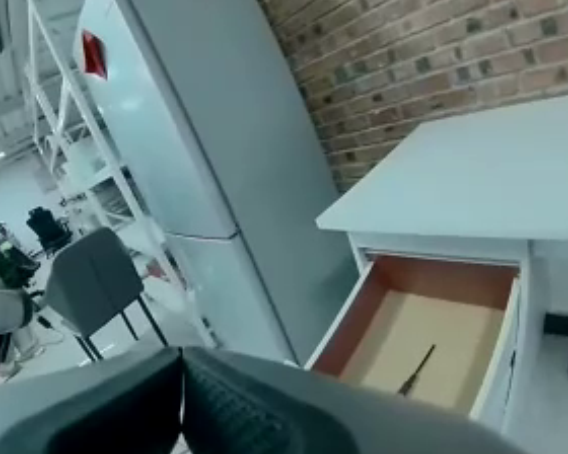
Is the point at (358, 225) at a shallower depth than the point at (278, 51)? yep
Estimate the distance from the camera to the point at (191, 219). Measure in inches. 38.7 inches
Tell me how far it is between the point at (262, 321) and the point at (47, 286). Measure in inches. 34.4 inches
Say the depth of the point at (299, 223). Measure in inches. 43.7 inches
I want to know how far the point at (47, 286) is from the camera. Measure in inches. 39.3 inches
